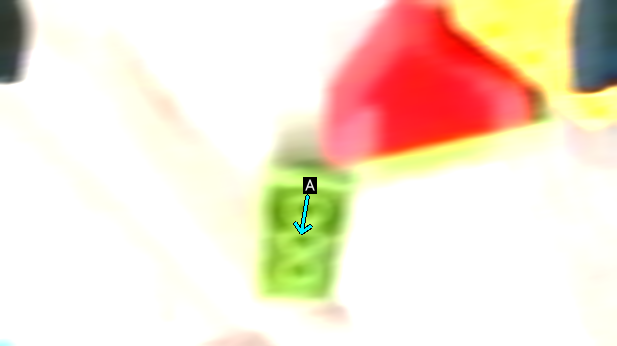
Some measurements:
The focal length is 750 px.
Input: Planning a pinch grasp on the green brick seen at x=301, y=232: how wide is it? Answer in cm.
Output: 3.0 cm
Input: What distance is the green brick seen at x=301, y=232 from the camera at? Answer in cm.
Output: 27.3 cm
